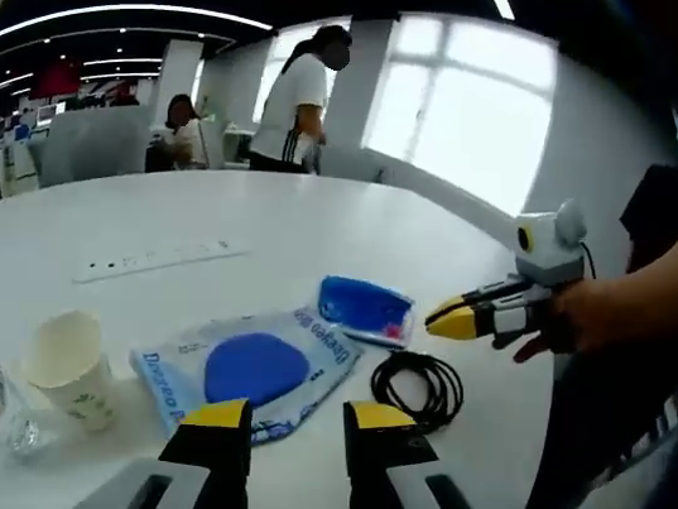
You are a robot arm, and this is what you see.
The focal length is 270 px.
**Question:** How far away from the viewer does the point at x=153, y=246 sit? Tell me briefly.
**Answer:** 36.3cm from the camera.

**Question:** So how far away from us is the point at x=403, y=126 in this picture? Tell me briefly.
**Answer:** Depth: 240.3cm.

**Question:** Which one is deeper in the image, the point at x=293, y=447 or the point at x=311, y=325? Tell me briefly.
**Answer:** I think the point at x=311, y=325.

**Question:** Compute the depth of the point at x=283, y=201 in camera coordinates. Tell me briefly.
**Answer:** The point at x=283, y=201 sits about 70.2cm away.

**Question:** Quick one: depth of the point at x=241, y=308? Tell me briefly.
**Answer:** I'd estimate 31.1cm.

**Question:** Tell me how far into the scene the point at x=219, y=216 sits, measured from the camera. Tell me briefly.
**Answer:** 51.8cm, roughly.

**Question:** how far apart the point at x=219, y=216 and the point at x=283, y=201
Tell me briefly.
**Answer:** Straight line: 21.8cm.

